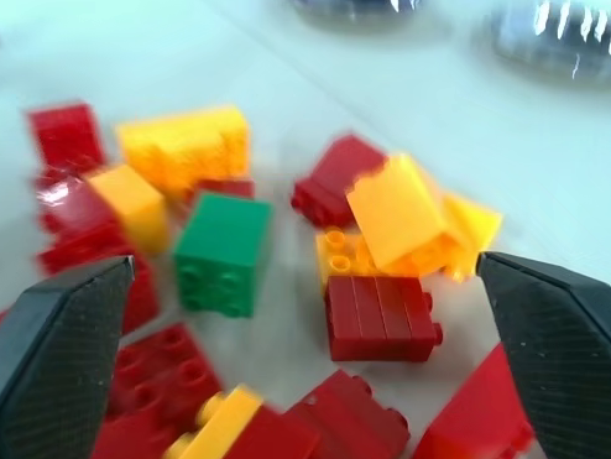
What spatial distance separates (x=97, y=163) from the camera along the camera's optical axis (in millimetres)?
241

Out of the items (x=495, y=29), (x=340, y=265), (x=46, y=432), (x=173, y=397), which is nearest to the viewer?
(x=46, y=432)

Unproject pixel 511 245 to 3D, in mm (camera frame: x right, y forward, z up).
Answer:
(101, 243, -8)

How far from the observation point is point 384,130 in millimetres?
320

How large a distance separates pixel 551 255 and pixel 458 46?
261mm

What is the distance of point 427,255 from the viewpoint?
19.5 centimetres

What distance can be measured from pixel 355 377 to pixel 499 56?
0.358 m

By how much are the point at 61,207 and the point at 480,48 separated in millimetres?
380

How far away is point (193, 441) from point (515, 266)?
93mm

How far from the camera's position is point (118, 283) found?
0.301 ft

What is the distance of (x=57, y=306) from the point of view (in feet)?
0.233

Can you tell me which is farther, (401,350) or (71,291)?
(401,350)

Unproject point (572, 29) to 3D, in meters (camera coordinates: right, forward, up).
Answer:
(0.236, 0.436, 0.177)

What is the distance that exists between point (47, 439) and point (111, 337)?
1.06 inches

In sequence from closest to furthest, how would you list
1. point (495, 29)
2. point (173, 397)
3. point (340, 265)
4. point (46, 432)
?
1. point (46, 432)
2. point (173, 397)
3. point (340, 265)
4. point (495, 29)

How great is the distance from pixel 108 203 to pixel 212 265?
0.175ft

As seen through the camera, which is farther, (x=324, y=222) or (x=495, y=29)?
(x=495, y=29)

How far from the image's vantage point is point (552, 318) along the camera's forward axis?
0.078m

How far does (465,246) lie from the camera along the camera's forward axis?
194 millimetres

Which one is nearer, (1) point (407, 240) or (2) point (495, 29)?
(1) point (407, 240)

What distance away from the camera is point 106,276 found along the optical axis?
0.087 metres

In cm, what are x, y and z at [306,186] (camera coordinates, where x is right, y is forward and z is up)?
(0.0, 23.0, 2.0)

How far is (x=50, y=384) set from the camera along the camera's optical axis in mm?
64
